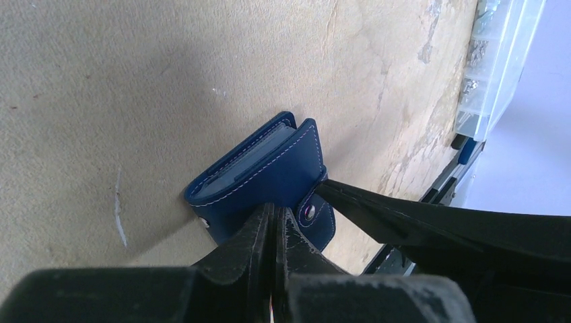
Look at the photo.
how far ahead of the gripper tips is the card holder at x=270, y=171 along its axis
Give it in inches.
0.4 inches along the approach axis.
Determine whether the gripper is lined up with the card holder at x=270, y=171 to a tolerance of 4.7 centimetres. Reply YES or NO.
YES
